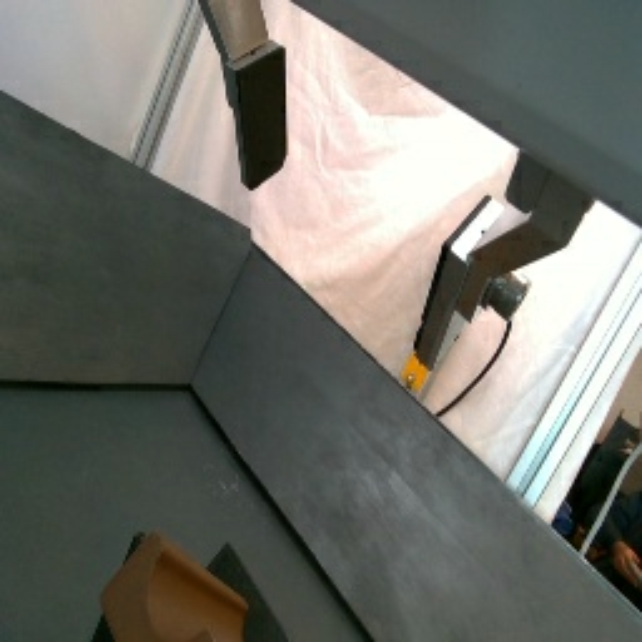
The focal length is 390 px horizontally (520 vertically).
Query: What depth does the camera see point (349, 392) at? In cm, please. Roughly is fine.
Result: 51
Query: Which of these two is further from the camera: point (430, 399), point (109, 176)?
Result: point (430, 399)
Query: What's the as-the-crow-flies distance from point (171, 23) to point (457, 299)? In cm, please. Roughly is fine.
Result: 104
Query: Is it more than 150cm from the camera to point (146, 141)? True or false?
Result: False.
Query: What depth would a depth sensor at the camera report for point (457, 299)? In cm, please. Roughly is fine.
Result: 11
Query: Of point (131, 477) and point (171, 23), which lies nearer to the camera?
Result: point (131, 477)
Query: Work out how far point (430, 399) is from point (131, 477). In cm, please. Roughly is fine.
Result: 42
